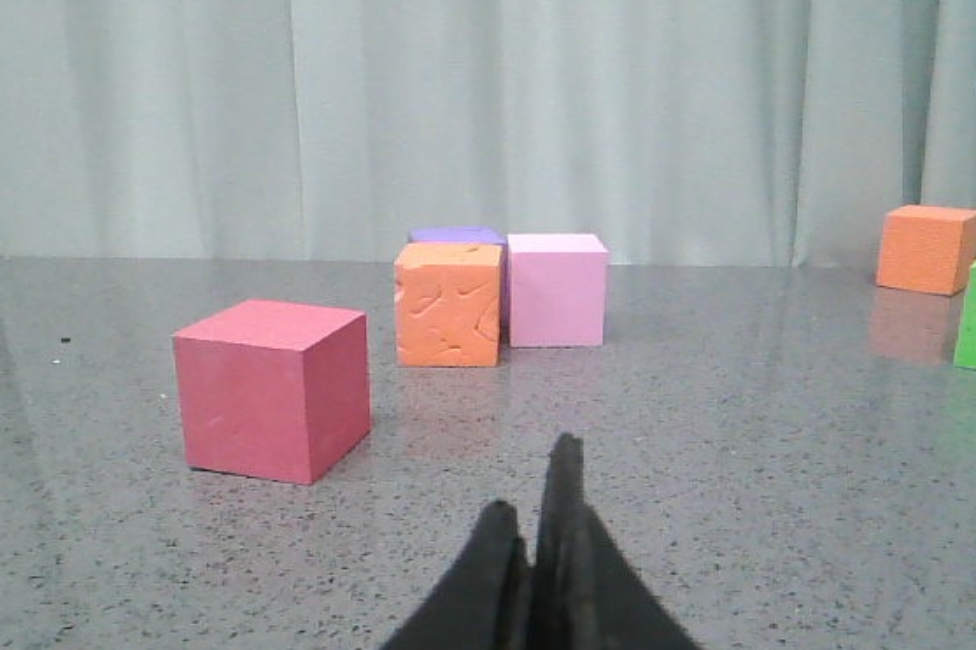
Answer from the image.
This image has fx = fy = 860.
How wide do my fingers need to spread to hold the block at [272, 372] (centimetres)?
8 cm
